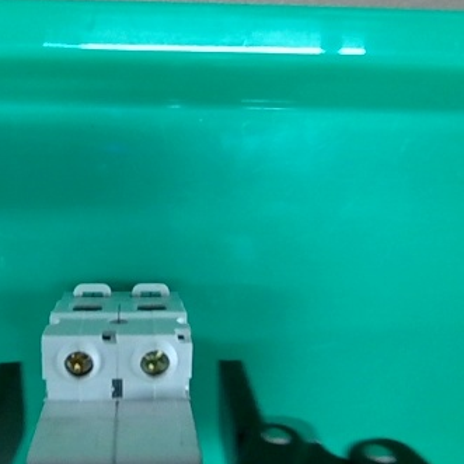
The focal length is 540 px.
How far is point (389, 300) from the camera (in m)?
0.171
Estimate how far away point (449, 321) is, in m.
0.172
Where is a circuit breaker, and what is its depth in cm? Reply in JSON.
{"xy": [119, 362], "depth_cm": 13.1}
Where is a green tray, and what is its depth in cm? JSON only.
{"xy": [152, 46], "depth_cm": 13.5}
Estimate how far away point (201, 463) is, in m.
0.113
